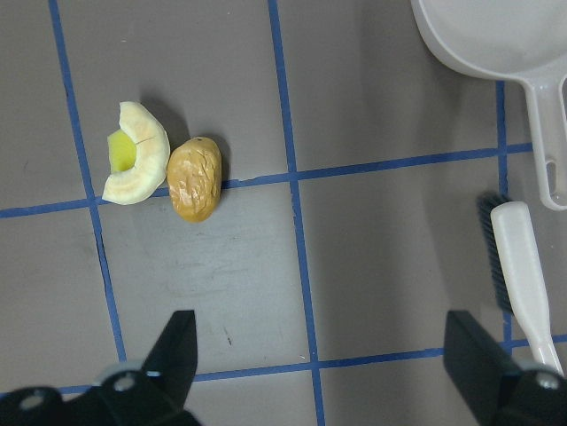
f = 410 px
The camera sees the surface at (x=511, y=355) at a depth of 488 mm.
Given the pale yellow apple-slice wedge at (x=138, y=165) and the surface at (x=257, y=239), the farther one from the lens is the surface at (x=257, y=239).
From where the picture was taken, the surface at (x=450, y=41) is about 440 mm away.
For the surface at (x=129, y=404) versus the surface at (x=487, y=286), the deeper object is the surface at (x=487, y=286).
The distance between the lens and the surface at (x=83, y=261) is 482 mm.
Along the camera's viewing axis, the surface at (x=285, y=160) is 464 mm out.
